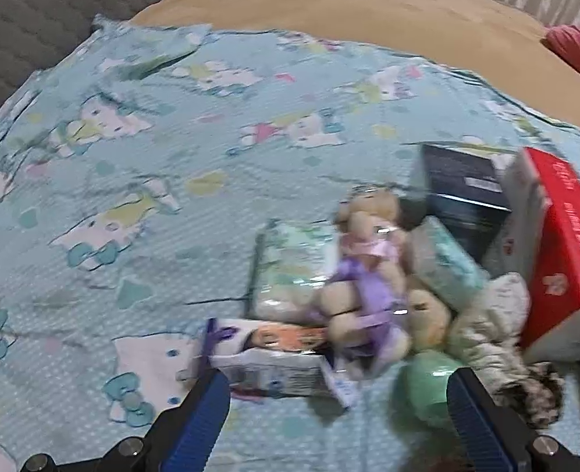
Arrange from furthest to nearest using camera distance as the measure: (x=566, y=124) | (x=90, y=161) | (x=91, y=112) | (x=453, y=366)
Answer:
(x=566, y=124)
(x=91, y=112)
(x=90, y=161)
(x=453, y=366)

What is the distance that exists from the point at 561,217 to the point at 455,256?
0.329ft

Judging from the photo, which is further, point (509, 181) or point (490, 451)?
point (509, 181)

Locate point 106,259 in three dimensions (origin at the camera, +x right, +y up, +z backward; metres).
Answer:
(-0.145, -0.014, -0.253)

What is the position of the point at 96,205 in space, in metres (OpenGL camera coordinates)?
(-0.180, 0.032, -0.297)

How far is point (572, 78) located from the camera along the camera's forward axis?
2.346 ft

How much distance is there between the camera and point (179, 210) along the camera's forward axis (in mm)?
298

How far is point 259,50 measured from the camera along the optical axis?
51.1cm

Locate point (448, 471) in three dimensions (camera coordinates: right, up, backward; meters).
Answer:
(0.100, -0.153, -0.180)

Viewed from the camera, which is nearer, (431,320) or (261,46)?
(431,320)

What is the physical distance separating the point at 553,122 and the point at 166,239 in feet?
2.100

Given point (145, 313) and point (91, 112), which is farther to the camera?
point (91, 112)

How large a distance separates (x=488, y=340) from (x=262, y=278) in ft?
0.518

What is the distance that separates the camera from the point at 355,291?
0.211m

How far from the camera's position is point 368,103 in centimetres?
43.9

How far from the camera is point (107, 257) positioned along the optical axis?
255 mm

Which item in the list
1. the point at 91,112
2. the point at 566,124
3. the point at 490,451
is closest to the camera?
the point at 490,451

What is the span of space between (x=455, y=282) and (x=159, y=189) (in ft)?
0.851

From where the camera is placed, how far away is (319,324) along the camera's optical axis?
217 mm

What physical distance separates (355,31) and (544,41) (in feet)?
2.968

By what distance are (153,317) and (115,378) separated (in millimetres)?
51

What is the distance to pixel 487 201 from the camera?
253mm

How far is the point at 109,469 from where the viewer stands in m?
0.062
